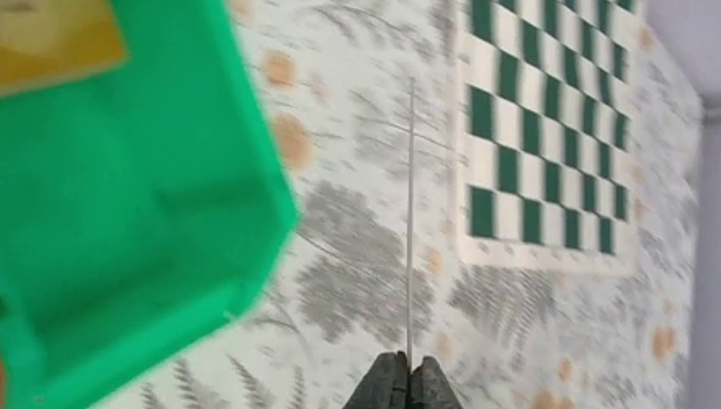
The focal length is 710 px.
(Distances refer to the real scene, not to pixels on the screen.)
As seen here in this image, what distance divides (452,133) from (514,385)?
0.201 metres

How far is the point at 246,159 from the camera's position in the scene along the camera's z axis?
27.4 cm

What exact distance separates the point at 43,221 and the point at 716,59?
32.93 inches

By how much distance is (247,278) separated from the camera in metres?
0.297

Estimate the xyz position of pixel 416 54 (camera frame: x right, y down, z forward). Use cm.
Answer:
(3.8, -9.8, 47.7)

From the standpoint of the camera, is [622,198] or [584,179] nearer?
[584,179]

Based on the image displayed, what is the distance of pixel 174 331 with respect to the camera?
0.277m

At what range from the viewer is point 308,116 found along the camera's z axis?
1.309 ft

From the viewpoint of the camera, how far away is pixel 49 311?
11.08 inches

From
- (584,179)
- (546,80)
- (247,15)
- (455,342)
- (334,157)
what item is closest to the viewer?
(247,15)

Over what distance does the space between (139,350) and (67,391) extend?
30 millimetres

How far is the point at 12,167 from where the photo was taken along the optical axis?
0.279m

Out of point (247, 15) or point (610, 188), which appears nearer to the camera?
point (247, 15)

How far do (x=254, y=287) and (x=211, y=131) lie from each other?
67 mm

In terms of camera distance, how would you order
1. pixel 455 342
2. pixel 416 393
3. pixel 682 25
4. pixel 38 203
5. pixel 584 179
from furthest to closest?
pixel 682 25
pixel 584 179
pixel 455 342
pixel 38 203
pixel 416 393

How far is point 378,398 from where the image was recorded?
109mm

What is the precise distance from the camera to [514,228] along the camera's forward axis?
0.550m

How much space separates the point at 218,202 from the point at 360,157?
149 millimetres

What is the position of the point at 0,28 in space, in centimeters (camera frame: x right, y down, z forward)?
(-12.1, -5.8, 25.4)

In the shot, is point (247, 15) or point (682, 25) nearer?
point (247, 15)

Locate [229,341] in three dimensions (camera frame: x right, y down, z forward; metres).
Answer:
(-0.064, 0.067, 0.345)

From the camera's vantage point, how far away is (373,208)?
43.1 centimetres

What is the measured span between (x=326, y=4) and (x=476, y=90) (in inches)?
6.05
